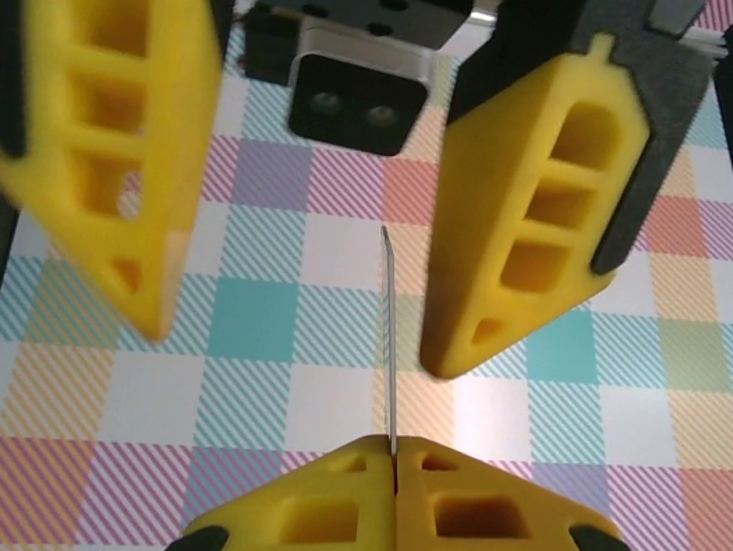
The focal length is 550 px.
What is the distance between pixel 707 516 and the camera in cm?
60.6

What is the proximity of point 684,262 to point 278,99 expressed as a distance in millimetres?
577

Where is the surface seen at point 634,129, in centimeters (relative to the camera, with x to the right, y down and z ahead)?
(4.2, -2.3, 8.3)

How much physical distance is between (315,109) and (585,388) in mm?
560

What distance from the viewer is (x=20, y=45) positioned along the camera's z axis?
0.074 metres

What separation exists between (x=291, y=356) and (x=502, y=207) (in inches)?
20.55

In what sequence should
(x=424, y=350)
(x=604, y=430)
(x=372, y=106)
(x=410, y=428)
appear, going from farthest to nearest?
(x=604, y=430) > (x=410, y=428) > (x=372, y=106) > (x=424, y=350)

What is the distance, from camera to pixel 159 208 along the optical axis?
8.2 cm

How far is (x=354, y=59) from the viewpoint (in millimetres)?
157

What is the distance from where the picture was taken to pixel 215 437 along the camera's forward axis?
551mm

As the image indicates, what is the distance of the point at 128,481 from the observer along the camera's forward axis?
526 mm

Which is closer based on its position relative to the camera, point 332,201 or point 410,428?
point 410,428

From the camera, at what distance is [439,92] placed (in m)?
0.700

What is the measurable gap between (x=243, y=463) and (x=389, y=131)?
45.2cm

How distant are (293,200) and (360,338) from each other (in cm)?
18.1

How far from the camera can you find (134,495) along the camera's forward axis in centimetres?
52.3

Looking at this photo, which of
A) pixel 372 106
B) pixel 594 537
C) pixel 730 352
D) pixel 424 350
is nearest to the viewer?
pixel 594 537

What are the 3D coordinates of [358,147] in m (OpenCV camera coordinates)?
(-0.003, -0.046, 0.194)

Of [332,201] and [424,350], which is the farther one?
[332,201]

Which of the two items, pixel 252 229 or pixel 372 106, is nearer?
pixel 372 106

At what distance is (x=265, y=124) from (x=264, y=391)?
0.321 metres

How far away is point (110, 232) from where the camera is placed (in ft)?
0.277

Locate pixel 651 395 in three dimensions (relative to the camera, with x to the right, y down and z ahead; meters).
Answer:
(0.341, 0.144, 0.642)
